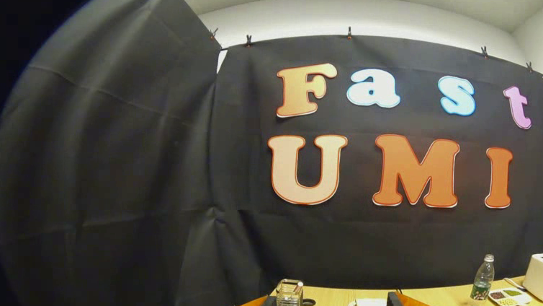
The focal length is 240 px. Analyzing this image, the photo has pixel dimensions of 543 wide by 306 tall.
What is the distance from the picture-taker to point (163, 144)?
77.0cm

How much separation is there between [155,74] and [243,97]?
1.518 ft

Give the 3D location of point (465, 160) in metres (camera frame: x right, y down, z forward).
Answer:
(0.777, -0.007, 0.699)

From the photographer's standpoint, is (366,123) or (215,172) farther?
(215,172)

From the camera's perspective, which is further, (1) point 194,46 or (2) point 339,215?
(1) point 194,46

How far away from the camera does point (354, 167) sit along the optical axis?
0.85m

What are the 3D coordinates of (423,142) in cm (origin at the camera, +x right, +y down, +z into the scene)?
(59.4, -7.4, 78.1)

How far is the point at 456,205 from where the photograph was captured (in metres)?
0.67

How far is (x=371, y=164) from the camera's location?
830 millimetres

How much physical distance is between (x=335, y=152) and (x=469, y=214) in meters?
0.64

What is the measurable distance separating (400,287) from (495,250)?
0.49 metres

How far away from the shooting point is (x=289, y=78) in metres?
1.04

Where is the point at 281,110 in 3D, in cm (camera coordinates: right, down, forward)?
(3.9, -21.2, 100.9)

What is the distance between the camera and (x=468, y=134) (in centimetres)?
71.9

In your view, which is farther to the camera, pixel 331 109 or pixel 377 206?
pixel 331 109

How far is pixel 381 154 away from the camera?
82.7cm

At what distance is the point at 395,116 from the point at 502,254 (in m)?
0.88

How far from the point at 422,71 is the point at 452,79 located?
158 millimetres

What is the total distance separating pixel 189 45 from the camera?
88.5cm

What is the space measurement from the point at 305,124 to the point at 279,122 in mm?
118

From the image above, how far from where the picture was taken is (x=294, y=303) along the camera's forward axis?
1.700ft
